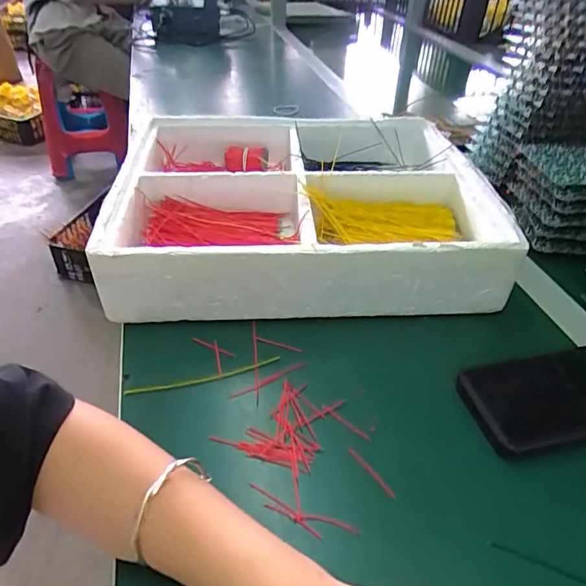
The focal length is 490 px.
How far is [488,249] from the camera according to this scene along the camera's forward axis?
420 mm

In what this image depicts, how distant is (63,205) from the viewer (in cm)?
231.2

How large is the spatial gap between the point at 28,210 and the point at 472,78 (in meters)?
1.93

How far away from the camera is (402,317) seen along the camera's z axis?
46.3cm

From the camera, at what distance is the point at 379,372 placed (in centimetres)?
40.4

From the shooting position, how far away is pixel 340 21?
145.2cm

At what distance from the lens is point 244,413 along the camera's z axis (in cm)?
37.5

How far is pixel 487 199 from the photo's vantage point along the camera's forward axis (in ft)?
1.58

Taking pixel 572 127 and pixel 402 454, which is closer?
pixel 402 454

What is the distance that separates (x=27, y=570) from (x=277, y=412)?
938 millimetres

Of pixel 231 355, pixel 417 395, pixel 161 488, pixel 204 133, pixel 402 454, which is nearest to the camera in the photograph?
pixel 161 488

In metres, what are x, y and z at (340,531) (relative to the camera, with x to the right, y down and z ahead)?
(0.030, 0.150, 0.307)

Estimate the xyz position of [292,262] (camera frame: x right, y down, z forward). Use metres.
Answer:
(-0.001, -0.026, 0.414)

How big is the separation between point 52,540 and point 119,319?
0.81 metres

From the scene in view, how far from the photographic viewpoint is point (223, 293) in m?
0.43

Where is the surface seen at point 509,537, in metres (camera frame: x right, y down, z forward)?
(0.136, 0.153, 0.305)

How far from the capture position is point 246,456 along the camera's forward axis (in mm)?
348

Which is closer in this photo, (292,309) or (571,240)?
(292,309)

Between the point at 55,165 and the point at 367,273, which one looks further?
the point at 55,165

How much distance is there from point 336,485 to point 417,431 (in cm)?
7.6

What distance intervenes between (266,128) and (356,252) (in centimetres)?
30.7

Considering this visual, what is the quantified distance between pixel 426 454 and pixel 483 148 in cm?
54.1

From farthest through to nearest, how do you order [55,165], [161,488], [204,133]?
[55,165] → [204,133] → [161,488]
